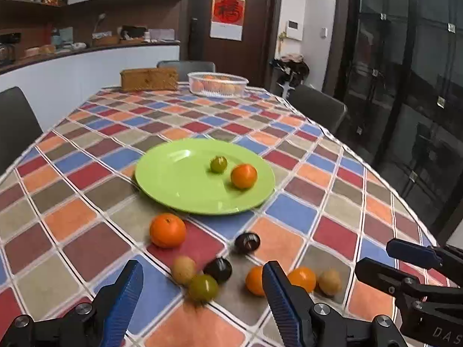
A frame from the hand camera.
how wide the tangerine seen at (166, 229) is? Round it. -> Around 4 cm.
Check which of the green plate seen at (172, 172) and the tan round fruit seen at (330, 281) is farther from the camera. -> The green plate.
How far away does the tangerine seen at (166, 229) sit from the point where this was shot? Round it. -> Around 24 cm.
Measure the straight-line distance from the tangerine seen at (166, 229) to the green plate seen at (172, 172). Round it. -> Around 15 cm.
